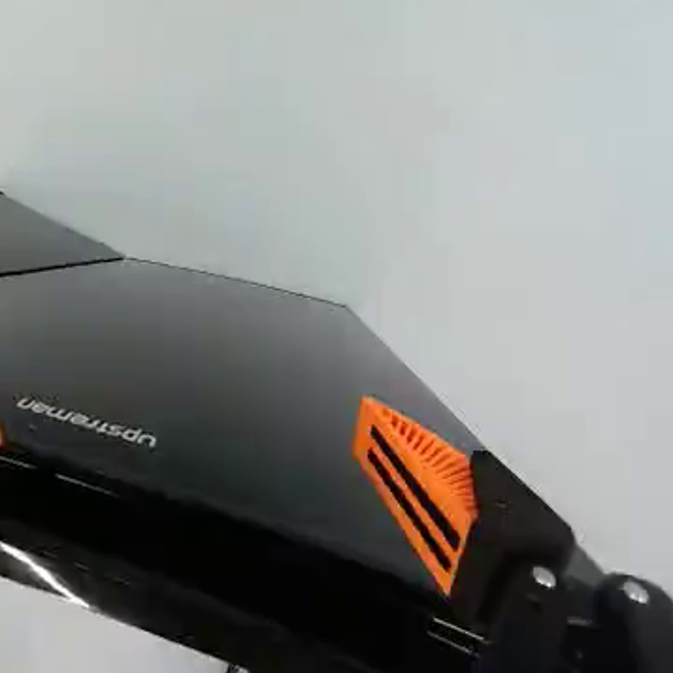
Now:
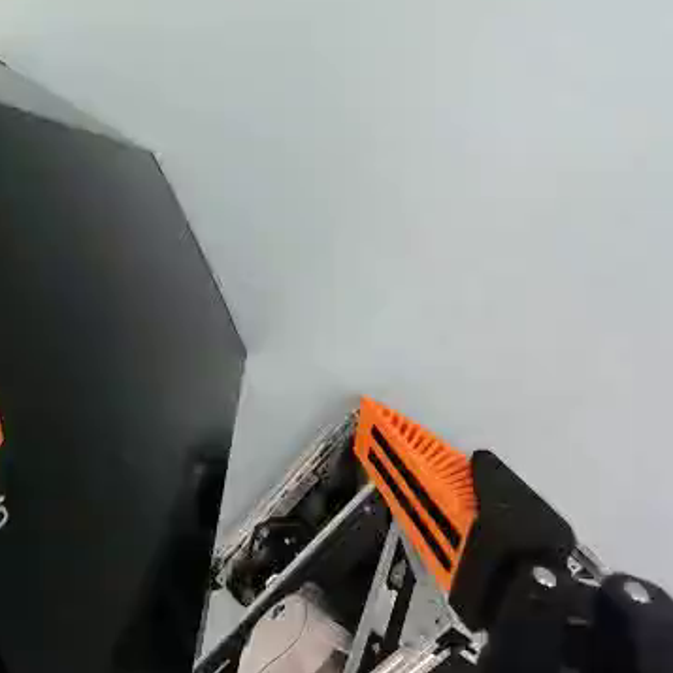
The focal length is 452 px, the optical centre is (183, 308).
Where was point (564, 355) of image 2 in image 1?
[557, 427]
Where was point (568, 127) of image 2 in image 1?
[522, 213]
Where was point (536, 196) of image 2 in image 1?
[503, 279]
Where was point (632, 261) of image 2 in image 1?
[607, 332]
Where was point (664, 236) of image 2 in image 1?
[635, 307]
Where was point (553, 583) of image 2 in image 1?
on the gripper
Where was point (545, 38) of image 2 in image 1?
[488, 137]
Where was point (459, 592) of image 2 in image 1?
on the gripper
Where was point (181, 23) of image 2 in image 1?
[156, 148]
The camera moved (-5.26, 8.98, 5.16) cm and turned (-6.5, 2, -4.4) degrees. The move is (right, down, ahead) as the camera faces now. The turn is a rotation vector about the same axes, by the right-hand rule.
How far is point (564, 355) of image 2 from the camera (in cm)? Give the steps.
In image 1: (557, 427)
Lens distortion: small
Corrected for the turn = (557, 427) rotated by (6.5, -2, 4.4) degrees = (514, 397)
Shift in x = 514 - 564 = -50 px
Pixels from centre = 514 - 183 = 331 px
Depth = (focal length * move right - pixels from centre * move ahead) / shift = (452 * (-5.26) - 331 * 5.16) / (-50) = (-2377.52 - 1707.96) / (-50) = -4085.48 / (-50) = 81.7 cm
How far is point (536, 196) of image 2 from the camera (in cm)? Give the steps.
In image 1: (503, 279)
Lens distortion: small
Corrected for the turn = (503, 279) rotated by (6.5, -2, 4.4) degrees = (486, 252)
Shift in y = 252 - 196 = 56 px
Pixels from centre = 252 - 308 = -56 px
Depth = (focal length * move down - pixels from centre * move ahead) / shift = (452 * 8.98 - (-56) * 5.16) / 56 = (4058.96 - (-288.96)) / 56 = 4347.92 / 56 = 77.6 cm
